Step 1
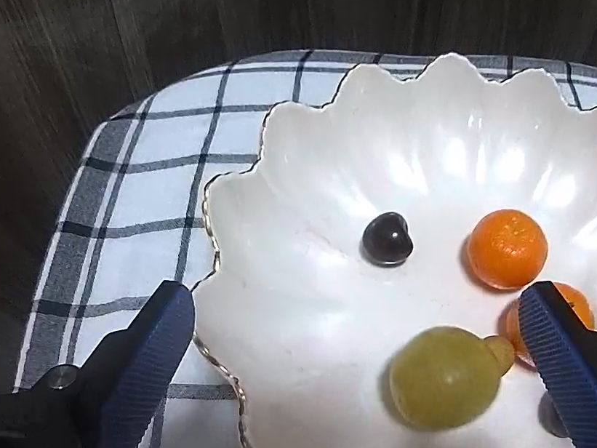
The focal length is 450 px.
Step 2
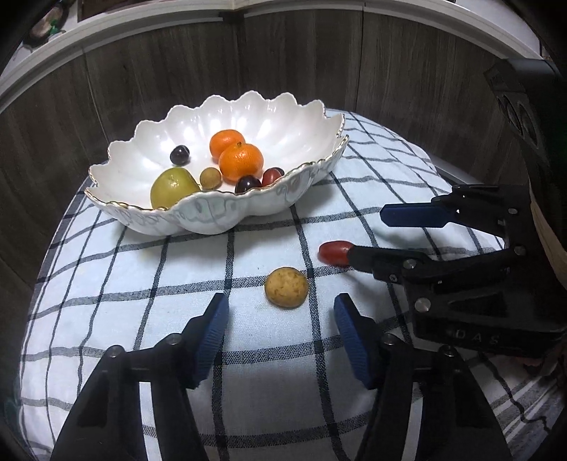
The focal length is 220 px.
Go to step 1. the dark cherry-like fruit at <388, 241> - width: 3 cm
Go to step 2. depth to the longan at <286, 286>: 13 cm
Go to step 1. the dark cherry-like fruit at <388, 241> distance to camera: 24 cm
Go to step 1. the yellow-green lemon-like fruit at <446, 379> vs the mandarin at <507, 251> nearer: The yellow-green lemon-like fruit
